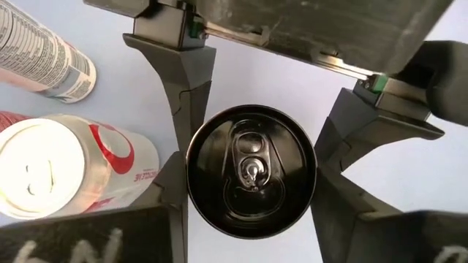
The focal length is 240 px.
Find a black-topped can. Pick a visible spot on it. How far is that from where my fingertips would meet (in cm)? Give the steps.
Where the fingertips would meet: at (260, 173), depth ≈ 10.9 cm
Black-topped can: at (252, 160), depth ≈ 10.2 cm
Forward = object depth - fingertip depth = 10.2 - 10.9 = -0.7 cm
Right of the fingertips ≈ -0.4 cm
Down from the fingertips ≈ -0.7 cm
Distance = sqrt(forward^2 + right^2 + down^2) = sqrt((-0.7)^2 + (-0.4)^2 + (-0.7)^2) = 1.1 cm
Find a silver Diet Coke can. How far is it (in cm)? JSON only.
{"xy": [80, 164], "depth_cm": 12.7}
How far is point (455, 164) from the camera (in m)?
0.261
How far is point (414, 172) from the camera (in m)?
0.257
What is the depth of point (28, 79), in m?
0.183
